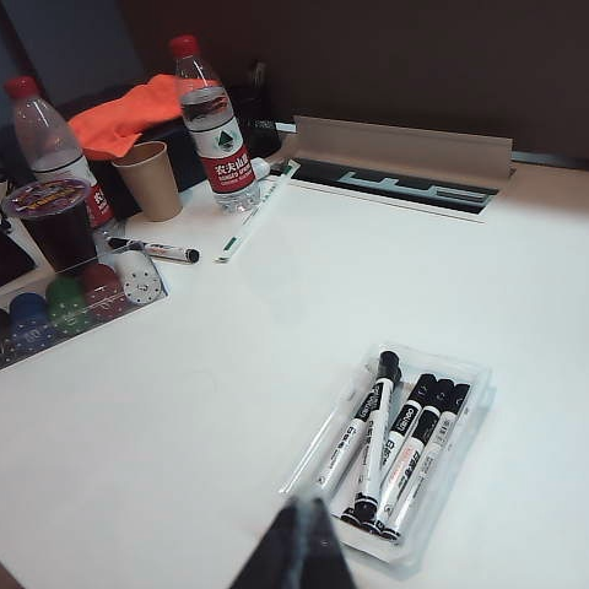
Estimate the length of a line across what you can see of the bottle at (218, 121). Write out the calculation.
Physical size: about 5.9 cm
Edge pixels: (189, 131), (234, 116)
Size in the image = sqrt((234 - 189)^2 + (131 - 116)^2) = 47 px
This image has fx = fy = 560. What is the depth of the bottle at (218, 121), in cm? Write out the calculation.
Distance from the camera = focal length * physical size / size in the image = 560 * 5.9 / 47 = 70.3 cm
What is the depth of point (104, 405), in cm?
52.6
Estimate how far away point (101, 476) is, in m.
0.462
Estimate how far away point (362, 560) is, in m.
0.371
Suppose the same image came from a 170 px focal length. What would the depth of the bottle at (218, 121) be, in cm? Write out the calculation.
Distance from the camera = focal length * physical size / size in the image = 170 * 5.9 / 47 = 21.3 cm
